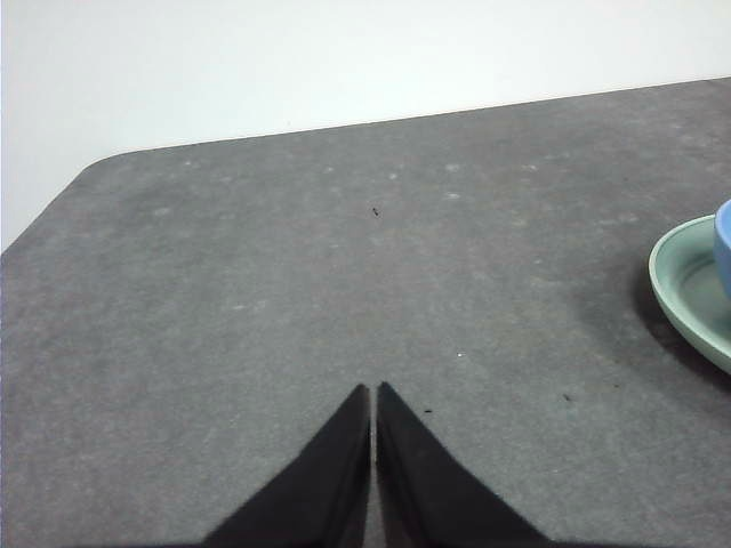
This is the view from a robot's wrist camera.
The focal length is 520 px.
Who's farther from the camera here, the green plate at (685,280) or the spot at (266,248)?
the spot at (266,248)

